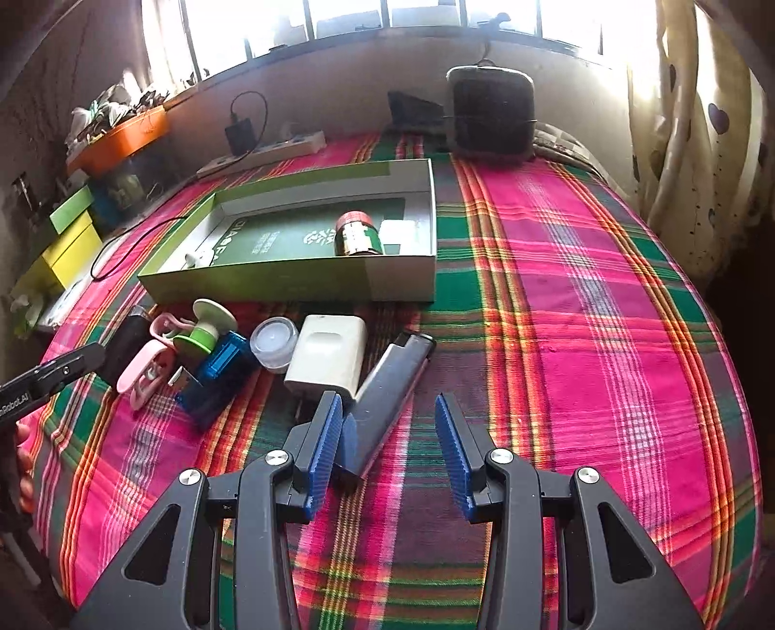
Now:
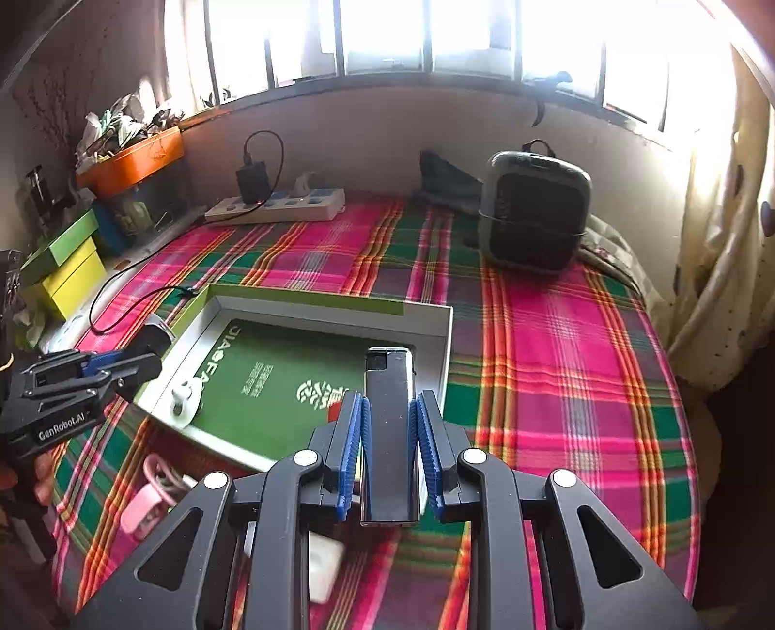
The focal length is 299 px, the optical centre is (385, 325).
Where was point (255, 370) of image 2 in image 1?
[263, 238]
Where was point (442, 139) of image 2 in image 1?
[406, 80]
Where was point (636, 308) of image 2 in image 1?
[599, 184]
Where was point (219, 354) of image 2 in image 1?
[227, 240]
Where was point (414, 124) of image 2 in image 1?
[380, 71]
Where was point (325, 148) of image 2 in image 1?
[303, 102]
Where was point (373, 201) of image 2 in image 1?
[350, 139]
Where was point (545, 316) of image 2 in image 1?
[514, 182]
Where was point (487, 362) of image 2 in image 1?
[469, 204]
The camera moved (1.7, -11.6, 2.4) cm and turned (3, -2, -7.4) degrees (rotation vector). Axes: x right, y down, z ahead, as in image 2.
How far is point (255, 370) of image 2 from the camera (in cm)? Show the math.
Same point in image 1: (263, 238)
Lens distortion: too large to triangulate
Estimated depth ≈ 23.2 cm
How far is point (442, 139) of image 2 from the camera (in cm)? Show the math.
Same point in image 1: (406, 80)
Lens distortion: too large to triangulate
Estimated depth ≈ 39.2 cm
